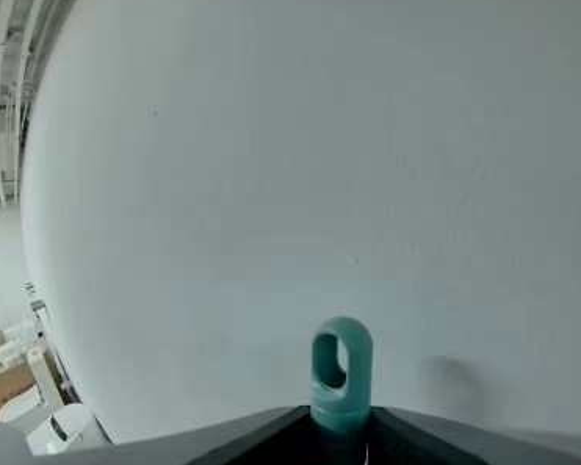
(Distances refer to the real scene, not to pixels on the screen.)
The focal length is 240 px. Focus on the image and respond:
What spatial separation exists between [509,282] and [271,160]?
136 mm

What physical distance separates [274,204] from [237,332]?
9.2cm

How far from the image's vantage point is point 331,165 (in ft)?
0.388

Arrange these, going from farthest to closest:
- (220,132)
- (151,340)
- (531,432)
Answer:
1. (151,340)
2. (220,132)
3. (531,432)

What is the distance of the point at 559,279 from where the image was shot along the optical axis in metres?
0.061

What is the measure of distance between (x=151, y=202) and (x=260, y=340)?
6.05 inches

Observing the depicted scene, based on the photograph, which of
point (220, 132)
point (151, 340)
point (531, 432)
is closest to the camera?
point (531, 432)

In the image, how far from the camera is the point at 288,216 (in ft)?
0.432

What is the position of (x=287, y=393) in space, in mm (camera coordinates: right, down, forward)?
(-6, 107, 138)

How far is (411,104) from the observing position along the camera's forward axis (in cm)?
9.8

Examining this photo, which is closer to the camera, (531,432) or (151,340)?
(531,432)

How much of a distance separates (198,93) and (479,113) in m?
0.180

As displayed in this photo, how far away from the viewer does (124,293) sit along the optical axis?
10.14 inches

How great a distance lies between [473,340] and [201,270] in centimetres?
17.7

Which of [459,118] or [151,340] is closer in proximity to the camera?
[459,118]

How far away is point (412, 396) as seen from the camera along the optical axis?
9.5 cm

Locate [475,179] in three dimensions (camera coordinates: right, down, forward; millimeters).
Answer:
(77, -27, 84)

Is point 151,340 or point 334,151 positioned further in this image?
point 151,340

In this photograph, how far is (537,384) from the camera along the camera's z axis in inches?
2.38

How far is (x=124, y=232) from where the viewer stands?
24.3 centimetres

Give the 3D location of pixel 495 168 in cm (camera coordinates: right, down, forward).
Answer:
(8.5, -3.2, 7.9)

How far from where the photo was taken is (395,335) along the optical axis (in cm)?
10.1

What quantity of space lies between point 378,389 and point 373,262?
72mm
